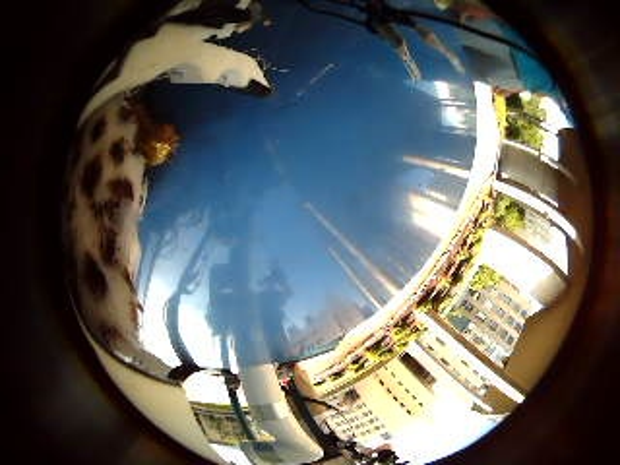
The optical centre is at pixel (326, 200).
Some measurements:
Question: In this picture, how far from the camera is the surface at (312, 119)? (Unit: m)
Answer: 0.080 m

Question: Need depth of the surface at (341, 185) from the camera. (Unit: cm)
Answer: 10.9 cm

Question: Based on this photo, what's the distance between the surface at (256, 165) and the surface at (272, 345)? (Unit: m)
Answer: 0.225 m

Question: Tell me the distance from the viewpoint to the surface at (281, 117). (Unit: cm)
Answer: 7.3 cm

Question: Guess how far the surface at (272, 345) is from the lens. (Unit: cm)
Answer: 15.3 cm

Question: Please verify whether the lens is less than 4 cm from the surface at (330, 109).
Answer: no

